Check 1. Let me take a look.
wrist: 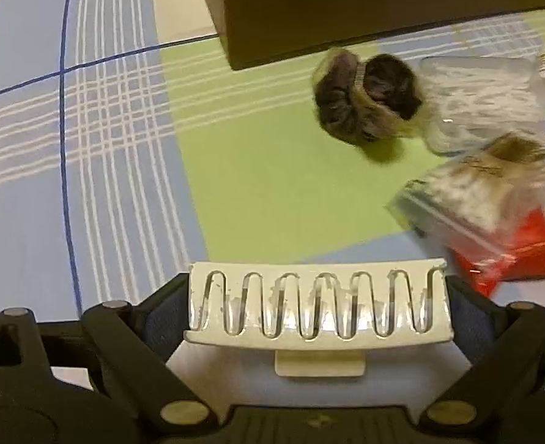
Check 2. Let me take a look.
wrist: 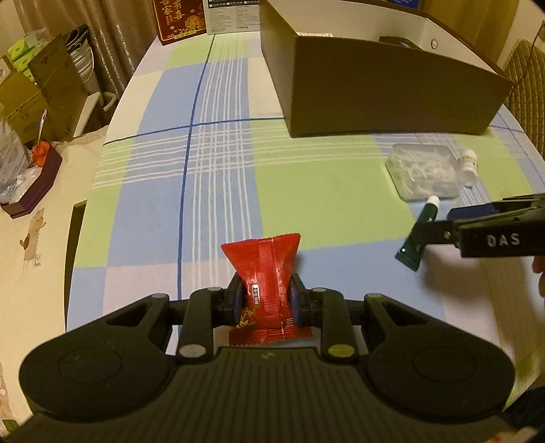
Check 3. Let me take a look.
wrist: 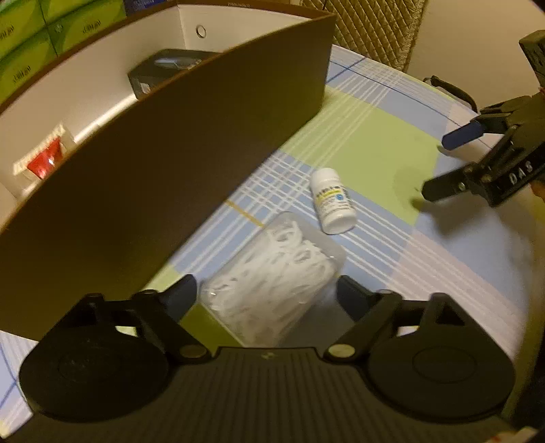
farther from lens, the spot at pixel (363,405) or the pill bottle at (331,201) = pill bottle at (331,201)
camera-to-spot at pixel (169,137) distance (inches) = 4.9
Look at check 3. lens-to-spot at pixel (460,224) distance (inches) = 7.7
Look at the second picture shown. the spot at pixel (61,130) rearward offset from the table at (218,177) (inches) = 19.1
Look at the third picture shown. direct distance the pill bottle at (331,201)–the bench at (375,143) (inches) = 4.7
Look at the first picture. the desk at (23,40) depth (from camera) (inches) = 12.2
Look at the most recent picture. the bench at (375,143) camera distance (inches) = 9.9
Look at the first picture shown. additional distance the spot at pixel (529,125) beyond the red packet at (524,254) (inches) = 1.4
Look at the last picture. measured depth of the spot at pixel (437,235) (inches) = 7.5
